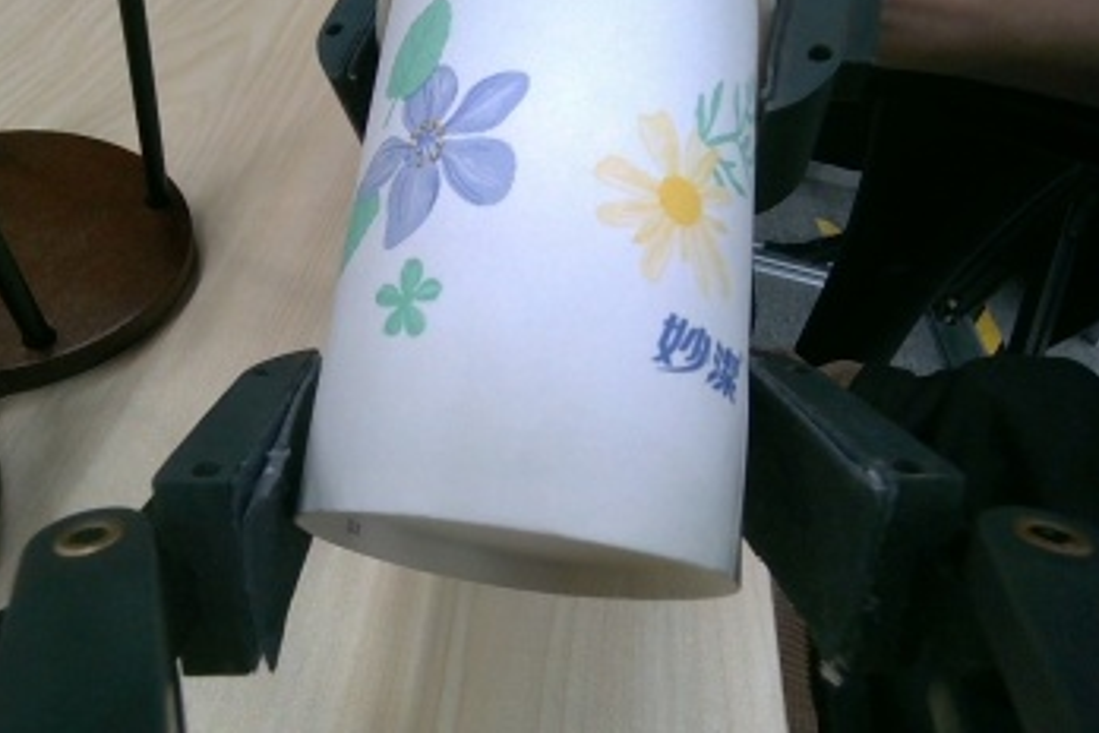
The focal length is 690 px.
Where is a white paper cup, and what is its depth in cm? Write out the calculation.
Position in the image: (528, 431)
Edges: (341, 274), (748, 288)
Span in the image = √((748 − 341)² + (288 − 274)²) = 407 px
Physical span ≈ 4.8 cm
Depth = focal length × physical span ÷ span in the image = 690 × 4.8 ÷ 407 = 8.1 cm
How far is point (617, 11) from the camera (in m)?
0.090
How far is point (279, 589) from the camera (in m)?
0.079
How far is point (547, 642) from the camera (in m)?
0.171
